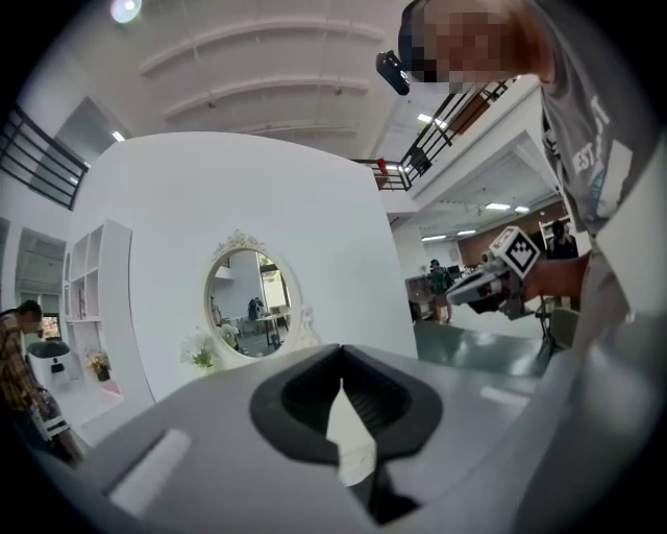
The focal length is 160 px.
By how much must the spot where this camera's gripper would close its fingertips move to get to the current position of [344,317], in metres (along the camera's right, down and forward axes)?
(0.031, 0.232, 0.744)

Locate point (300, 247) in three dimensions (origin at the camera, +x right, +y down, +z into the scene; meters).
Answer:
(-0.209, -0.108, 0.871)

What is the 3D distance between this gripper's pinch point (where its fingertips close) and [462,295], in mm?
275

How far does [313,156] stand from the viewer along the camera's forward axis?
1011mm

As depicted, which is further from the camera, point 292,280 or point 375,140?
point 375,140

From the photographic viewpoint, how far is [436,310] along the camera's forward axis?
3.77 metres

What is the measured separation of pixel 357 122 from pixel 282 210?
5.59m

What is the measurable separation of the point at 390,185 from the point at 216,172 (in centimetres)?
344.4

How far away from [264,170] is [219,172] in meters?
0.34

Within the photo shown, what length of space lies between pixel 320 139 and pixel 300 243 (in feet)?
18.57

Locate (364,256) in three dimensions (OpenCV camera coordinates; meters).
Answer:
(0.163, -0.066, 0.947)

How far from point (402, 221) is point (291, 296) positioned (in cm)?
380.4

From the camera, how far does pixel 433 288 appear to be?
410.6cm

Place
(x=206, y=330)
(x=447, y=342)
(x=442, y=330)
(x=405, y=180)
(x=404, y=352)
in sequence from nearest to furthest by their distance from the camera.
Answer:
(x=206, y=330), (x=404, y=352), (x=447, y=342), (x=442, y=330), (x=405, y=180)

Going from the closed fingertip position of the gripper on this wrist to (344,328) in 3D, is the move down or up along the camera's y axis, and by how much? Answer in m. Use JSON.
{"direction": "down", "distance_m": 0.290}

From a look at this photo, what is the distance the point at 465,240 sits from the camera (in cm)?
564.2

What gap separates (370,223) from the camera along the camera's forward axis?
1.00 metres

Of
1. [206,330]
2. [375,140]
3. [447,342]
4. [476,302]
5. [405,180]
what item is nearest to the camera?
[476,302]

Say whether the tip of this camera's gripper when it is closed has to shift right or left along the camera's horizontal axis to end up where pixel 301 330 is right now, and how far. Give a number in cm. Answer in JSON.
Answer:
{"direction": "left", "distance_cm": 18.9}

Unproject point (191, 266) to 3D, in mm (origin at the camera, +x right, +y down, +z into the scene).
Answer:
(-861, -2, 728)

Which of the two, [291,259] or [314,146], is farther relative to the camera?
[314,146]

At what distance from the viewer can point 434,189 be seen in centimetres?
255.4

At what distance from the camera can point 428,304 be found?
160.81 inches

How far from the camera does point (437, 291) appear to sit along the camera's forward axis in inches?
152.31

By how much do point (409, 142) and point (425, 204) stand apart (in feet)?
13.10

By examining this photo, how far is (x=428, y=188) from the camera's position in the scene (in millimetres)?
2653

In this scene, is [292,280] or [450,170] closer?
[292,280]
